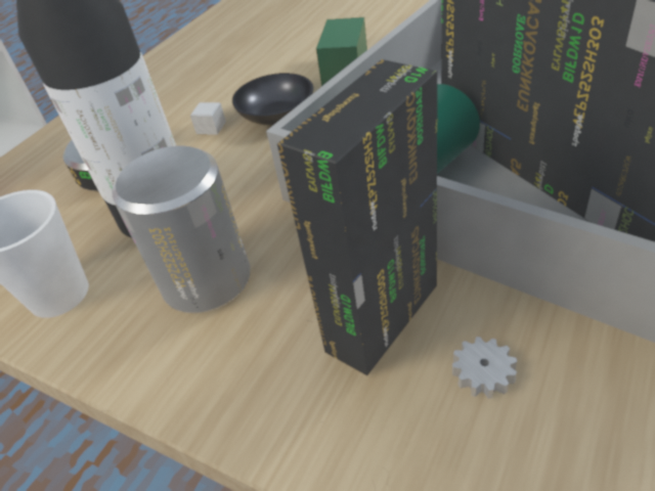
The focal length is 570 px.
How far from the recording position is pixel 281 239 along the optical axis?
0.493 metres

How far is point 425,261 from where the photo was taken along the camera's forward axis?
0.395 meters

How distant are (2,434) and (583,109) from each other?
1.397 meters

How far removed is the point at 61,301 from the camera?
0.455m

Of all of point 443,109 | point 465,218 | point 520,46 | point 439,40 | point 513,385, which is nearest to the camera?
point 513,385

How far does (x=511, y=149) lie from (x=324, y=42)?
262mm

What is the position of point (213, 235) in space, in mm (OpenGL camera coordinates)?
(-80, 7, -401)

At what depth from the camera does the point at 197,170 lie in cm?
39.1

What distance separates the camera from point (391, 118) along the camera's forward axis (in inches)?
11.38

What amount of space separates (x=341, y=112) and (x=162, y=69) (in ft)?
1.810

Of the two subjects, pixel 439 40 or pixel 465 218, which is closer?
pixel 465 218

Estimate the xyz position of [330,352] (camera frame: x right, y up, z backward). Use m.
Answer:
(0.002, -0.074, -0.396)

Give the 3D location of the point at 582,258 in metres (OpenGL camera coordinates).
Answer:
(0.163, -0.008, -0.366)

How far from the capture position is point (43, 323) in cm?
45.9

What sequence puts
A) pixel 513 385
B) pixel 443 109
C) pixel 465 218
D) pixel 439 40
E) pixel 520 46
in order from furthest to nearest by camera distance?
pixel 439 40 > pixel 443 109 > pixel 520 46 > pixel 465 218 > pixel 513 385

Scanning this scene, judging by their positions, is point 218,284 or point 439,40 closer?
point 218,284

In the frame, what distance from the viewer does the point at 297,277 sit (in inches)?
18.05

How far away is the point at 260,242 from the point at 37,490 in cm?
103.4

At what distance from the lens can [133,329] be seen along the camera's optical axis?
1.449 feet

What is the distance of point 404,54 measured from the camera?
1.992 ft

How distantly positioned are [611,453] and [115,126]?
402 mm

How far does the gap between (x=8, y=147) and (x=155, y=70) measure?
80.9 cm

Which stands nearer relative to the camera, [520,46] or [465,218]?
[465,218]
